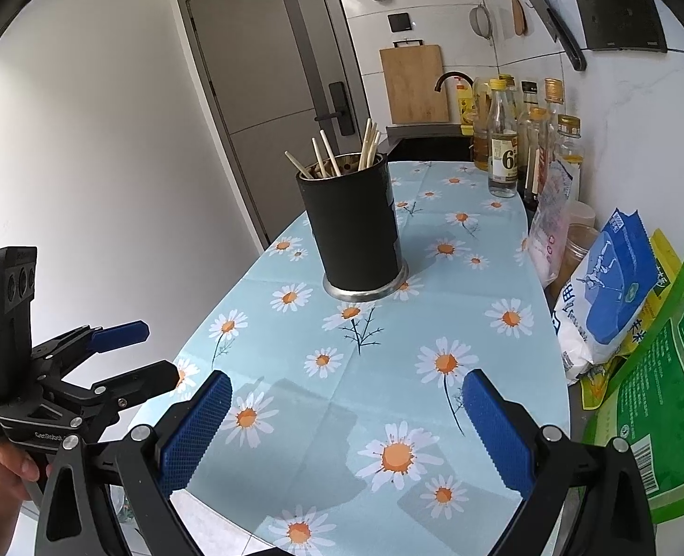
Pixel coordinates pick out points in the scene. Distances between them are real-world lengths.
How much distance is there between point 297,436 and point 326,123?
139.6cm

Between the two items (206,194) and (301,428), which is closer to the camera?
(301,428)

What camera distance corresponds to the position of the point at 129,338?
0.636 feet

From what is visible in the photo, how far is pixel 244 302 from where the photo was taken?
41.6 cm

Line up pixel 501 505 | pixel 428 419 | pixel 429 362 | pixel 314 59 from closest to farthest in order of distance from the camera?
pixel 501 505 < pixel 428 419 < pixel 429 362 < pixel 314 59

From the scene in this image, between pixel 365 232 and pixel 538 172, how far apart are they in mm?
367

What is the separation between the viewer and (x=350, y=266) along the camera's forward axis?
0.34 meters

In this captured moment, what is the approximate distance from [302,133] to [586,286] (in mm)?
1463

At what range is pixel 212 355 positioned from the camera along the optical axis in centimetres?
34.3

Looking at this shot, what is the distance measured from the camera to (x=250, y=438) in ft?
0.78

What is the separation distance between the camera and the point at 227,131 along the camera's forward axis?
1.47 meters

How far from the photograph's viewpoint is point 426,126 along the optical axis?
108.7 centimetres

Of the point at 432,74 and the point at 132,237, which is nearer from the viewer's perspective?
the point at 432,74

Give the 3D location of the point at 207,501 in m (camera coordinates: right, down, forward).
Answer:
(-0.127, 0.206, 0.185)

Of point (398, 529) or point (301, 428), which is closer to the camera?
point (398, 529)

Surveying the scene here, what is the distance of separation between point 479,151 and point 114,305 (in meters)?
1.54

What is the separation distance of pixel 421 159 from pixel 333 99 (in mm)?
514

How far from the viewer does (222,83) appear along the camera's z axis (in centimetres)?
125.7

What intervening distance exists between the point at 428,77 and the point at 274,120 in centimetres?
82.5

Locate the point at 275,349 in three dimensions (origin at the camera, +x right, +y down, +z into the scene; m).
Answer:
(-0.080, 0.085, 0.329)

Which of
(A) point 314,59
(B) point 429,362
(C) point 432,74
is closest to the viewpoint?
(B) point 429,362

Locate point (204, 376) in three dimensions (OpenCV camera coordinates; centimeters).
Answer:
(-17.3, 12.1, 31.5)

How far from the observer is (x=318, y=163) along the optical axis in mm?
348
